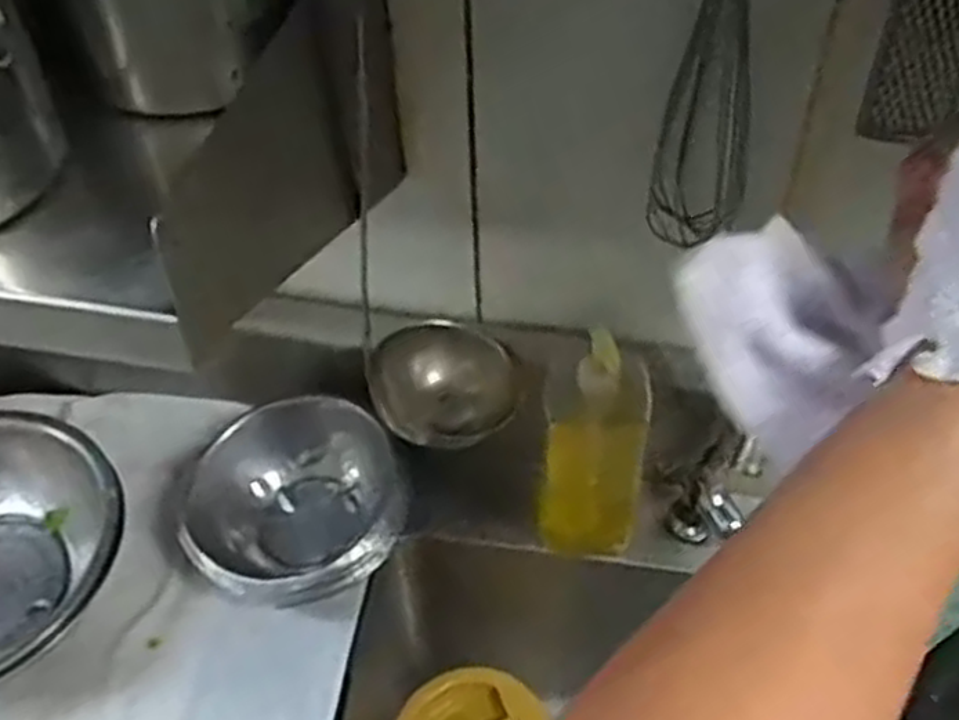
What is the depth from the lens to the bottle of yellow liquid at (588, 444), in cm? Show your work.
Edges: (604, 329), (586, 558)
Actual span parallel to the image plane ≈ 17.8 cm
Span in the image = √((604 − 586)² + (558 − 329)²) = 230 px
Focal length ≈ 960 px
Distance from the camera = focal length × actual span / span in the image = 960 × 17.8 / 230 = 74.3 cm
